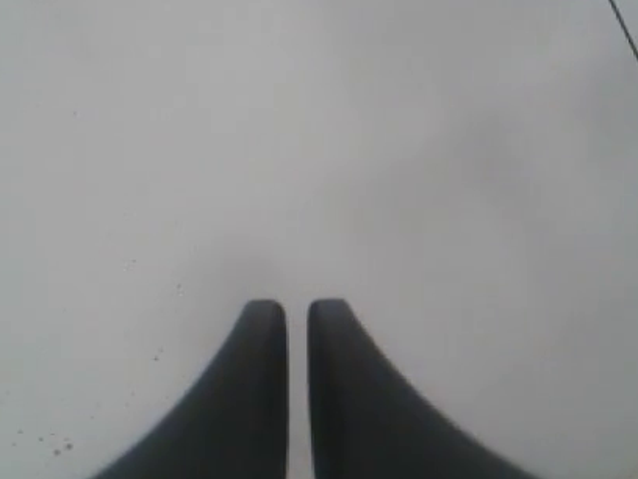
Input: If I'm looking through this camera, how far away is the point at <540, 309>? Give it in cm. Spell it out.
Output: Seventy-eight centimetres.
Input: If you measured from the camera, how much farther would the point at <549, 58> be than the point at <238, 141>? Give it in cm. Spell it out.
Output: Twelve centimetres.
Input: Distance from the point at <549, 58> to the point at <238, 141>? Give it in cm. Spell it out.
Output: Thirty-four centimetres.
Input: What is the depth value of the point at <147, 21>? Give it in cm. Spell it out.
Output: Sixty-three centimetres.
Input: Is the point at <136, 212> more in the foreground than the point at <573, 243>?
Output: Yes.
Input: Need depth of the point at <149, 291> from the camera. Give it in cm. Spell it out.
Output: Sixty-three centimetres.
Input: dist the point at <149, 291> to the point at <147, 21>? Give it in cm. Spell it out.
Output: Twenty-two centimetres.
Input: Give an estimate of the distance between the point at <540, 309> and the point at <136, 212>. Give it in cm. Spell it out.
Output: Forty-one centimetres.
